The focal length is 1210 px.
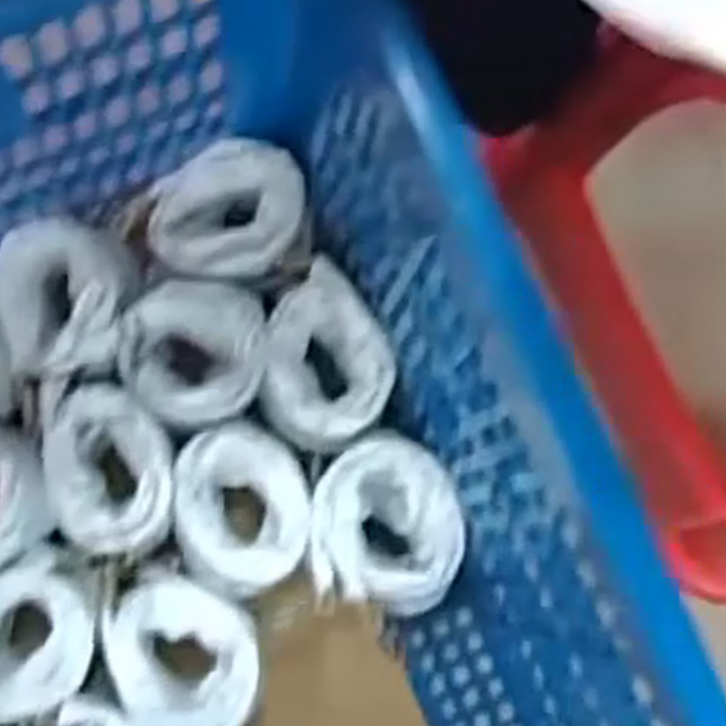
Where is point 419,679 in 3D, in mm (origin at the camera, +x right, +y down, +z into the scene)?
(40, 231, 908)

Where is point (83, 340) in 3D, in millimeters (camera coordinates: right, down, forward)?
(-190, -15, 814)

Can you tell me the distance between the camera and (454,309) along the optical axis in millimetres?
611

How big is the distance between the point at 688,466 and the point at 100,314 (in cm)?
40.0

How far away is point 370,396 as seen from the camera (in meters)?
0.807

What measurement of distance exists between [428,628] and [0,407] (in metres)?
0.349

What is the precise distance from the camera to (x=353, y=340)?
32.60 inches

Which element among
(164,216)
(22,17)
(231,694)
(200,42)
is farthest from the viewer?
(164,216)

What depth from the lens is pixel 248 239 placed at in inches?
32.60

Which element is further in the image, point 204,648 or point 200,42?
point 204,648

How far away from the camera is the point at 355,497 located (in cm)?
80.8

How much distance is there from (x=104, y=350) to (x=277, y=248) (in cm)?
13.8

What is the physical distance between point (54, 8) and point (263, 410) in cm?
36.9

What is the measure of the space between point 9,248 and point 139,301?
3.99 inches

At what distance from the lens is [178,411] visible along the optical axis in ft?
2.663

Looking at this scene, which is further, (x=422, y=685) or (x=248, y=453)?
(x=422, y=685)

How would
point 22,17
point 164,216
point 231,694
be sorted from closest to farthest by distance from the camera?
point 22,17
point 231,694
point 164,216

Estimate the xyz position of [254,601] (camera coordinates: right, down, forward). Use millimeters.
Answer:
(-76, 165, 849)

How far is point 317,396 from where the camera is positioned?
821mm

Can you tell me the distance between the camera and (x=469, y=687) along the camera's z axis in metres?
0.907

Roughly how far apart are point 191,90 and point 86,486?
26.6cm

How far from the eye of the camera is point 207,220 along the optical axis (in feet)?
2.845

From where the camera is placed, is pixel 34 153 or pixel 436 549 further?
pixel 436 549
